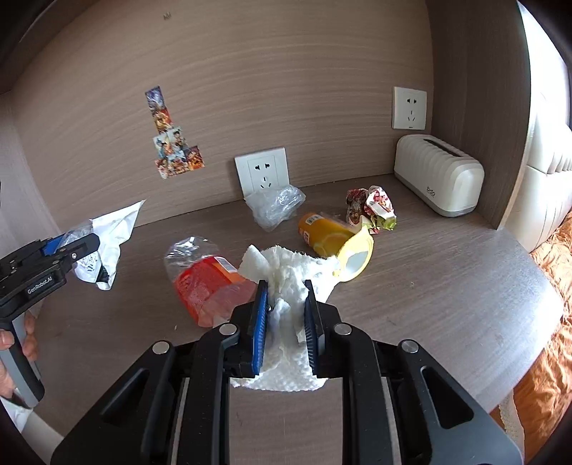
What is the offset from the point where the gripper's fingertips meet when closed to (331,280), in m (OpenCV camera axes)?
(0.027, -0.008, 0.002)

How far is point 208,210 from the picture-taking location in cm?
38.5

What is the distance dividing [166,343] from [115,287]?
11.81 inches

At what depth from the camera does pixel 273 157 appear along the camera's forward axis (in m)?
0.350

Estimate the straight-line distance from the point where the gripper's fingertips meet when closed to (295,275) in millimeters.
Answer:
20

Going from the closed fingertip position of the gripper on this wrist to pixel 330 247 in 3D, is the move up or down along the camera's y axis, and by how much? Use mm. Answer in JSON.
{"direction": "up", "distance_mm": 24}

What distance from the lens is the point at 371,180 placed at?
1.314 ft

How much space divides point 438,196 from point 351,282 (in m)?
0.207

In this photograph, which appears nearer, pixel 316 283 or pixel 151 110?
pixel 316 283

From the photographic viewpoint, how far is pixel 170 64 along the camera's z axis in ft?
0.729

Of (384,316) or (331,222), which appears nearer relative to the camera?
(384,316)

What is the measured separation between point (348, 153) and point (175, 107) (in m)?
0.309

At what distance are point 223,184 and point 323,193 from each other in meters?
0.178

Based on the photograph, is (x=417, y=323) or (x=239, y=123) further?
(x=239, y=123)

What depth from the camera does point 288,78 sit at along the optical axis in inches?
10.86

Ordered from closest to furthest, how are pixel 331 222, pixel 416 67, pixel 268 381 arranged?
1. pixel 268 381
2. pixel 331 222
3. pixel 416 67

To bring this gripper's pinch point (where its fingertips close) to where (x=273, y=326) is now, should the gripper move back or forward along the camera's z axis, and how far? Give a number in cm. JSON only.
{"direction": "back", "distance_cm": 2.8}

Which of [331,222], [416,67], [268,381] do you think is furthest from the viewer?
[416,67]

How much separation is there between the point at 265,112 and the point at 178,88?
147 millimetres

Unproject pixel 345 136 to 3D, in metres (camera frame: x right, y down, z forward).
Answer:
(0.106, -0.174, 0.353)

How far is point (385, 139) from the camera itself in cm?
36.3

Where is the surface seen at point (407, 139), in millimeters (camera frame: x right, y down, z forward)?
(225, -176, 332)

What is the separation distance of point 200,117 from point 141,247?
24.4cm

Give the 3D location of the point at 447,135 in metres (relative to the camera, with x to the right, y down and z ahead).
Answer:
(0.322, -0.198, 0.316)

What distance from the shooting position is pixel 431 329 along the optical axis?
0.169 m

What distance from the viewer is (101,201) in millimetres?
331

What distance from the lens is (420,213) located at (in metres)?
0.306
